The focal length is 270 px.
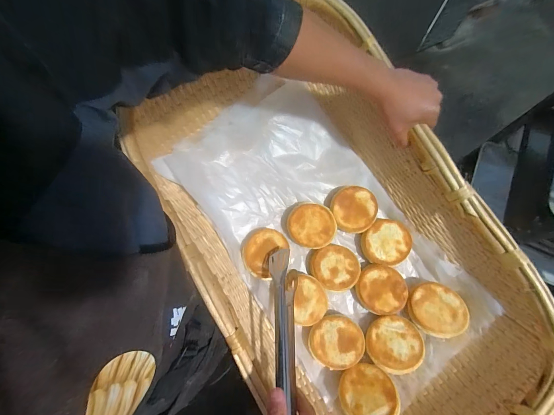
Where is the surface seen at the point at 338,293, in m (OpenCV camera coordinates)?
(0.135, 0.191, 0.598)

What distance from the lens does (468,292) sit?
53.0 cm

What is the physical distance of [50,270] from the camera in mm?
178

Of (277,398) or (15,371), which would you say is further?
(277,398)

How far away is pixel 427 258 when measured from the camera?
23.44 inches

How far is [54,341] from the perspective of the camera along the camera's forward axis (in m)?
0.184

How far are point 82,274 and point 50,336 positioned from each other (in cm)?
4.2

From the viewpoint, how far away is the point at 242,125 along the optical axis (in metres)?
0.591

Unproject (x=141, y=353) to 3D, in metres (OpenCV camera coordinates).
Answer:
(-0.129, 0.139, 0.258)

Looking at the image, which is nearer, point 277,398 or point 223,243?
point 277,398

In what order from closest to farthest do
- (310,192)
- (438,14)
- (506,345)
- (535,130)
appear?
1. (506,345)
2. (310,192)
3. (535,130)
4. (438,14)

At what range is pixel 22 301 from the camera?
166 millimetres

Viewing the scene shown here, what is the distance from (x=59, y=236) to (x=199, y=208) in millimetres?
374

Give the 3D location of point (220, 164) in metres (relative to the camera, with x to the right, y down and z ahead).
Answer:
(-0.126, -0.096, 0.601)

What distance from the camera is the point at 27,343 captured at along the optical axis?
0.553ft

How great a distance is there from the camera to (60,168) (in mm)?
170

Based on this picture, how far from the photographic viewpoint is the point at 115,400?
232 mm

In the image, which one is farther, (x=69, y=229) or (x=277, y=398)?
(x=277, y=398)

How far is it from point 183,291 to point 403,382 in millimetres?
451

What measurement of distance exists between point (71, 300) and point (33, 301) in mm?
24

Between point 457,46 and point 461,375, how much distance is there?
217.8 centimetres

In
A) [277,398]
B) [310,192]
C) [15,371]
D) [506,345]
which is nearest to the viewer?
[15,371]

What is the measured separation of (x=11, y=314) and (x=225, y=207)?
44.9cm
